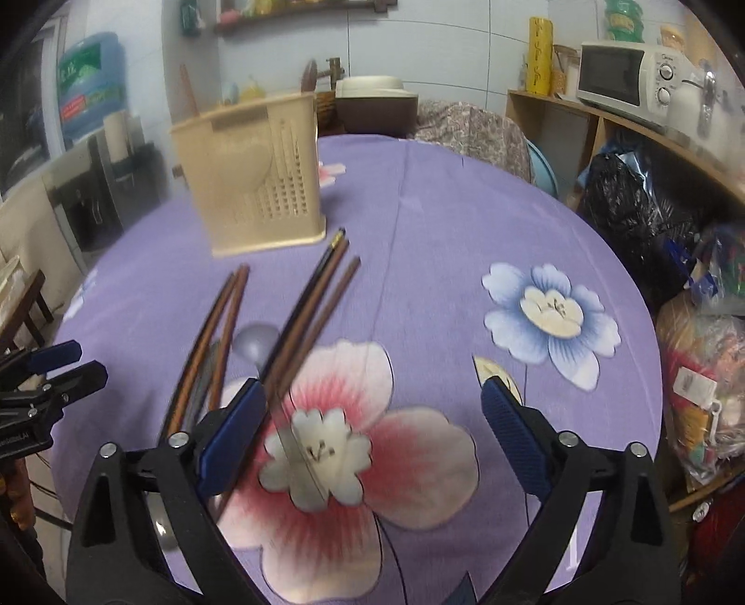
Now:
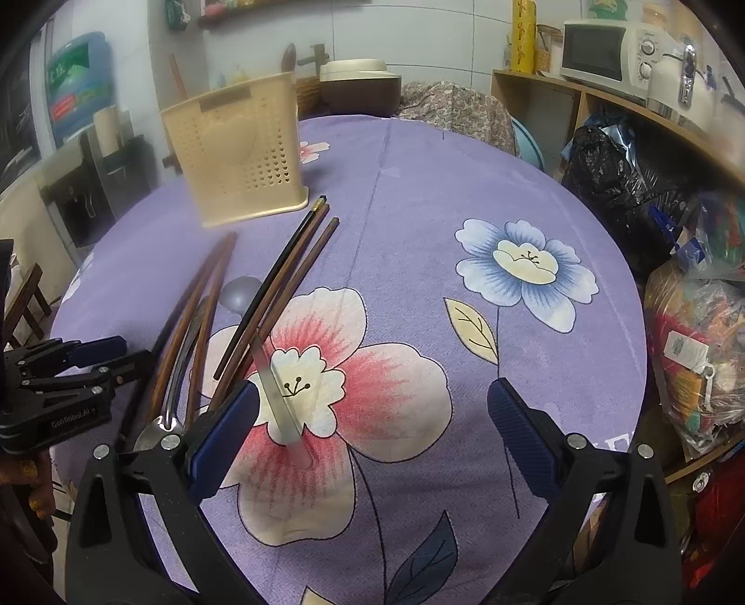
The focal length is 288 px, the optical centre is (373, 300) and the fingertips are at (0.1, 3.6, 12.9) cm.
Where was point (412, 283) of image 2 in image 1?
[439, 338]
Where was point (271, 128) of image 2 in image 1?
[288, 154]
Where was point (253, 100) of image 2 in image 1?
[270, 122]
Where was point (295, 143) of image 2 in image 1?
[314, 171]
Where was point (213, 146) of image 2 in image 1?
[225, 170]
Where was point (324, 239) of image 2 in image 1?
[345, 281]
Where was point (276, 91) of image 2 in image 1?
[296, 114]
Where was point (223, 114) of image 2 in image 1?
[237, 135]
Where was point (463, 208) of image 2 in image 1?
[488, 249]
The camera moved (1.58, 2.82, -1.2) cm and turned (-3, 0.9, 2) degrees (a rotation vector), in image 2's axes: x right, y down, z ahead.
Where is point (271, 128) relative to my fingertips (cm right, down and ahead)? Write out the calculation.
Match in image 1: (288, 154)
Lens distortion: too large to triangulate
Depth ≈ 22.9 cm
Right of the camera ≈ -9.9 cm
Down from the camera ≈ -16.6 cm
Offset = (right, down, depth) − fingertips = (-9.9, -16.6, 22.9) − (0.1, 3.6, 12.9) = (-10.0, -20.2, 10.0) cm
Between the fingers? no
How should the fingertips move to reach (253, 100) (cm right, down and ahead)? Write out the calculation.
Match in image 1: (270, 122)
Lens distortion: too large to triangulate
Depth ≈ 20.2 cm
Right of the camera ≈ -11.2 cm
Down from the camera ≈ -18.6 cm
Offset = (right, down, depth) − fingertips = (-11.2, -18.6, 20.2) − (0.1, 3.6, 12.9) = (-11.3, -22.2, 7.3) cm
Between the fingers? no
